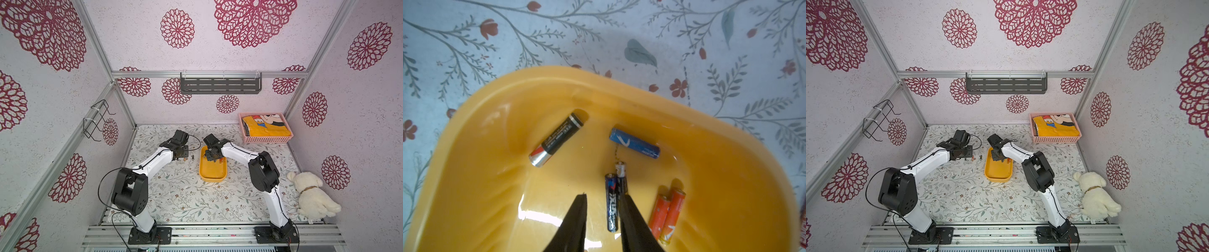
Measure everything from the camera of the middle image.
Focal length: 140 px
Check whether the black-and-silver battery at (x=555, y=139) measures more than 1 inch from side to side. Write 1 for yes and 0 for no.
0
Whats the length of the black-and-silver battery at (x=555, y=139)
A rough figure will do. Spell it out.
two inches
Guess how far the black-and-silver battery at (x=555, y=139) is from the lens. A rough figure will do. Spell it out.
four inches
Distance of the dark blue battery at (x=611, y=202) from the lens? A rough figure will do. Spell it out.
five inches
